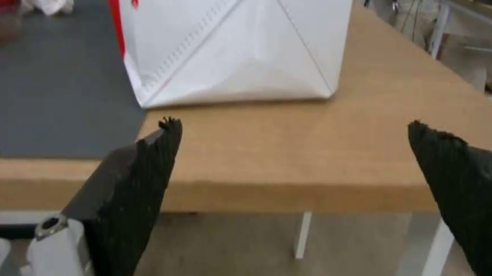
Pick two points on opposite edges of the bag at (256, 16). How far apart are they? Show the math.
True span ≈ 22.4 cm
Edge pixels: (112, 16), (349, 16)
Apparent span = 349 - 112 = 237 px
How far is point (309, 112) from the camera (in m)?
0.285
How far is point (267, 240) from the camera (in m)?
1.197
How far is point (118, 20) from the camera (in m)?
0.252
